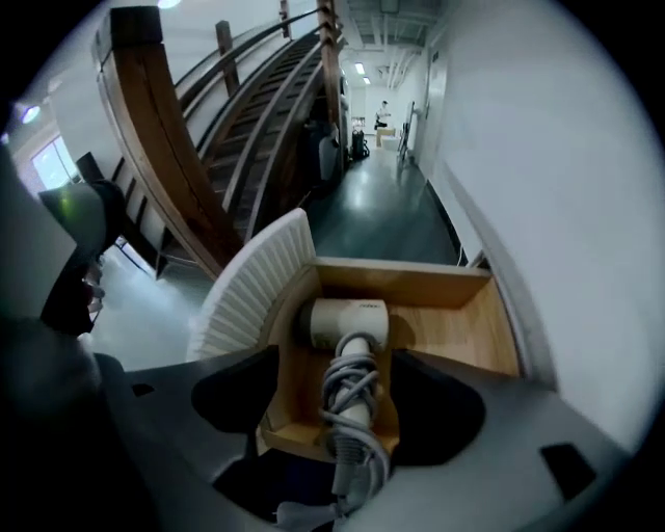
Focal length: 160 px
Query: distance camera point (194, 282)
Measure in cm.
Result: 107.2cm.
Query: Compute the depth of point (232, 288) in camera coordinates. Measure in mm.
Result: 119mm.
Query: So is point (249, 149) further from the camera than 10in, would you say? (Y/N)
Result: Y.
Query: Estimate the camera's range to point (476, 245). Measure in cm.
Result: 76.2cm.
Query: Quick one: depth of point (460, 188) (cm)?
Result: 95.3cm.
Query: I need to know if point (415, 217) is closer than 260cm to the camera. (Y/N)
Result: Y.
